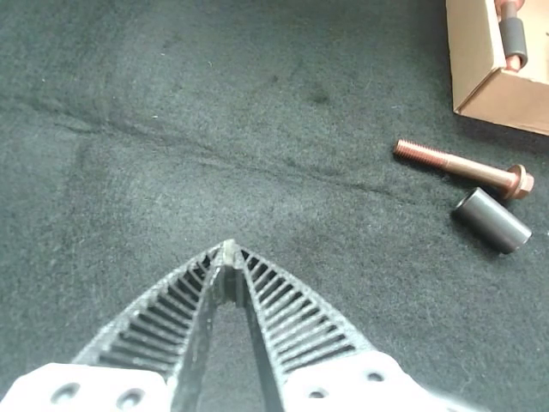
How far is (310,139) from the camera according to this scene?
210mm

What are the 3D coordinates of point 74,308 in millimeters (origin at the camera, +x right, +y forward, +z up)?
(-76, 155, -43)

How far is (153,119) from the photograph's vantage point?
0.649 ft

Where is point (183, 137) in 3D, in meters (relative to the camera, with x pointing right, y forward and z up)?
(-0.042, 0.197, 0.032)

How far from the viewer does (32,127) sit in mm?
185

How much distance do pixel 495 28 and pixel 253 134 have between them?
5.63 inches

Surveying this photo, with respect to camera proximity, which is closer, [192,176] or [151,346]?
[151,346]

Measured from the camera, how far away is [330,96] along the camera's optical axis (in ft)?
0.739

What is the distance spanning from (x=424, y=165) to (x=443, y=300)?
0.074 meters

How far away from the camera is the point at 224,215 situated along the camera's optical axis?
18.3 cm

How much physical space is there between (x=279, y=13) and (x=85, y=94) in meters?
0.128

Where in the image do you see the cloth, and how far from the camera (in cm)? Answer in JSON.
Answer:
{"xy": [215, 129], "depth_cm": 20.2}

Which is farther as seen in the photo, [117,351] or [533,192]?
[533,192]

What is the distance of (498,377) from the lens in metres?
0.174

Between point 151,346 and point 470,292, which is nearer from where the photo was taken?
point 151,346

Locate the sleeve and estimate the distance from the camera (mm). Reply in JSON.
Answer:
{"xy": [492, 221], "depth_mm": 188}

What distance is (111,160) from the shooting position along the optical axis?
185 millimetres

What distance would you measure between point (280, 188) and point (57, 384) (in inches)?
5.48

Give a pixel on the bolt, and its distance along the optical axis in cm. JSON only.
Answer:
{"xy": [460, 166], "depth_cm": 20.8}

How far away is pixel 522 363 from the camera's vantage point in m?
0.178
